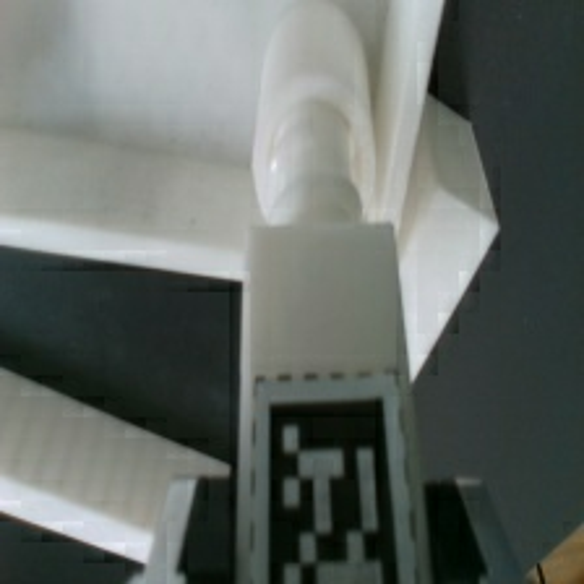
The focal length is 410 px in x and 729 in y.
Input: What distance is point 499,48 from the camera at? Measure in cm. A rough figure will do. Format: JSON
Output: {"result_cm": 13}
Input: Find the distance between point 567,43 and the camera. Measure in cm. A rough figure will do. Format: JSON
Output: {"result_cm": 12}
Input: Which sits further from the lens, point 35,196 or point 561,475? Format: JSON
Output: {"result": "point 561,475"}
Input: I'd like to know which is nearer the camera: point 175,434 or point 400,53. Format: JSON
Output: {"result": "point 400,53"}
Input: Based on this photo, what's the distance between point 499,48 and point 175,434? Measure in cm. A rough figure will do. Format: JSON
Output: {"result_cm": 17}
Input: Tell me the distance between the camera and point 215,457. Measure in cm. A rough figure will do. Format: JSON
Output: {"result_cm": 22}
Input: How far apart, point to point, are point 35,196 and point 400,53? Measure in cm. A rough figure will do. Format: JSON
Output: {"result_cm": 11}
